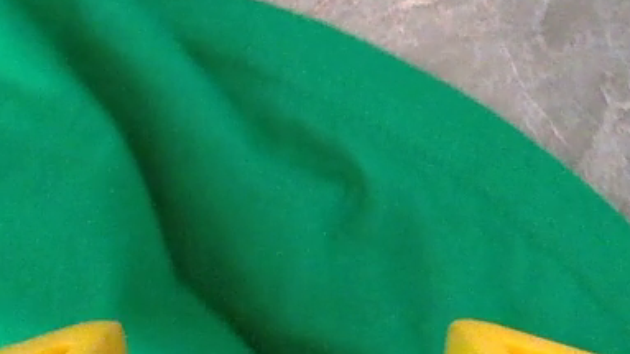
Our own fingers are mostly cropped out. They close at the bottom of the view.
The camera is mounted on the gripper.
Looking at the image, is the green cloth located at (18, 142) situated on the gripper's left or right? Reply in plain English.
left

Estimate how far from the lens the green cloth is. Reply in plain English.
It's roughly 5.5 in from the lens.

